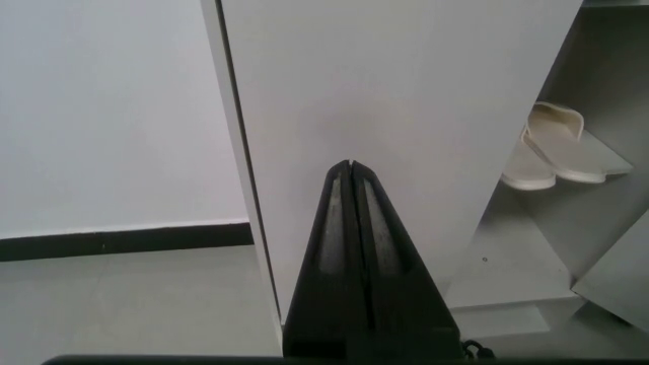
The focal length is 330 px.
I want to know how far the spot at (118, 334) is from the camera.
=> Roughly 61.9 centimeters from the viewpoint.
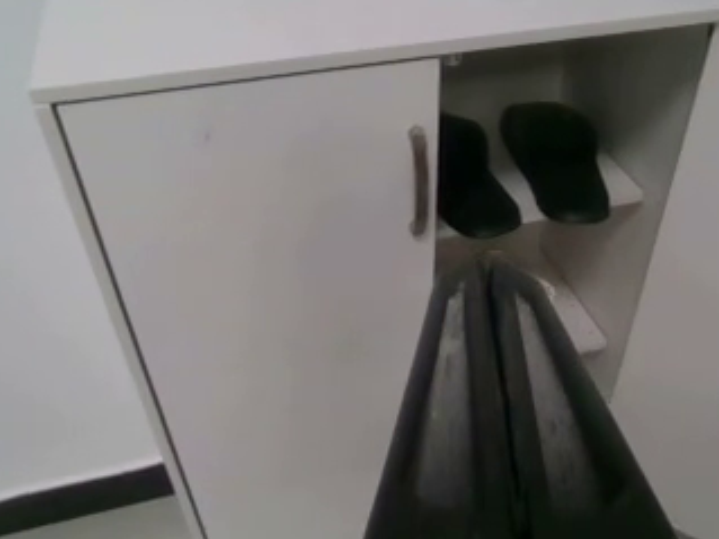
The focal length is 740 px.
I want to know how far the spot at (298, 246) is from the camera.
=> Roughly 54.6 centimeters from the viewpoint.
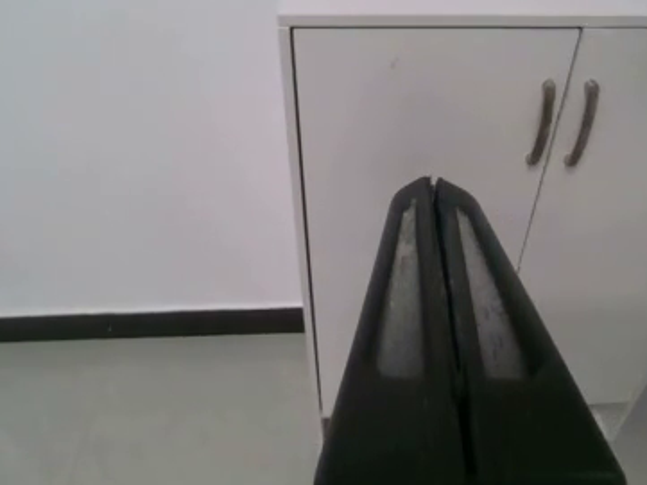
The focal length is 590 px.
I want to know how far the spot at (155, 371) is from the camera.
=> Roughly 112.5 centimeters from the viewpoint.
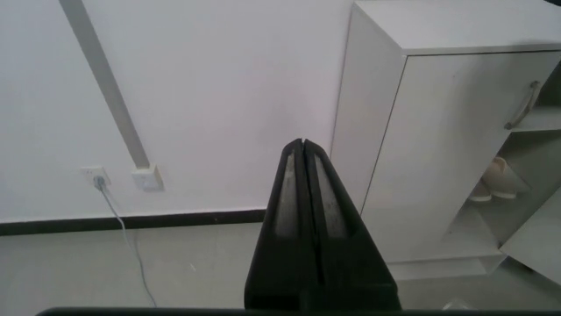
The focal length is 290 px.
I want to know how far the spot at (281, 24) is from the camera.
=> Roughly 61.9 centimeters from the viewpoint.
